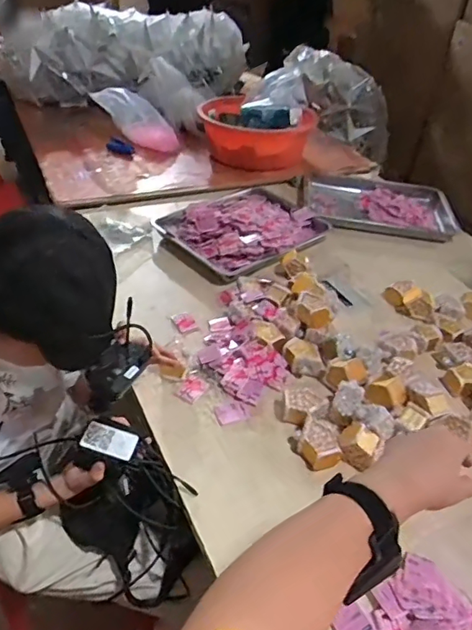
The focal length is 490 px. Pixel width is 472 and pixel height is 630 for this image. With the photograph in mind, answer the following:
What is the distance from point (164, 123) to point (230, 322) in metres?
1.012

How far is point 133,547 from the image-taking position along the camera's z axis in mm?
874

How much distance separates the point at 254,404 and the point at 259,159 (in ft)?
2.951

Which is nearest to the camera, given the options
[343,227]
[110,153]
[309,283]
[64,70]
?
[309,283]

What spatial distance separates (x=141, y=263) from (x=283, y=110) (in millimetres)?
894

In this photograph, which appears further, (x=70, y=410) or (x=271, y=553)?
(x=70, y=410)

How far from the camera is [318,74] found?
221.5 centimetres

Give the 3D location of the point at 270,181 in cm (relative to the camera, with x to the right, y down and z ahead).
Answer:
(10.6, -40.8, 150.5)

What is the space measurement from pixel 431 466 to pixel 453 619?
356mm

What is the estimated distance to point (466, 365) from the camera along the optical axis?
1049 millimetres

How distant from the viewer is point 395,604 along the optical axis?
0.679 meters

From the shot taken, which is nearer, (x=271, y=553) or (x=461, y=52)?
(x=271, y=553)

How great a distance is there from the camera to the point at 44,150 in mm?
2218

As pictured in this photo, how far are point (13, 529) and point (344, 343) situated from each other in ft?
2.340

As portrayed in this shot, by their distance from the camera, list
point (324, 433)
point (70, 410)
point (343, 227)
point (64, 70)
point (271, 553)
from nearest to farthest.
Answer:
point (271, 553)
point (324, 433)
point (70, 410)
point (343, 227)
point (64, 70)

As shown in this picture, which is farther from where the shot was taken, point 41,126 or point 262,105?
point 41,126

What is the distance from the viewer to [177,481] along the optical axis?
2.616 feet

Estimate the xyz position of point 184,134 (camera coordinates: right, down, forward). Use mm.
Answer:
(-207, -730, 1990)

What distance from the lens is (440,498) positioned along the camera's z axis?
0.453m

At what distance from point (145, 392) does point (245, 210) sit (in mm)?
692

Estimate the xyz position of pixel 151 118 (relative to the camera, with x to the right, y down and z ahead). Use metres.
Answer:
(-0.302, -0.702, 1.762)

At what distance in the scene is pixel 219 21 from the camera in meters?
2.177

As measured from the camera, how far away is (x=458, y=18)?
6.966ft
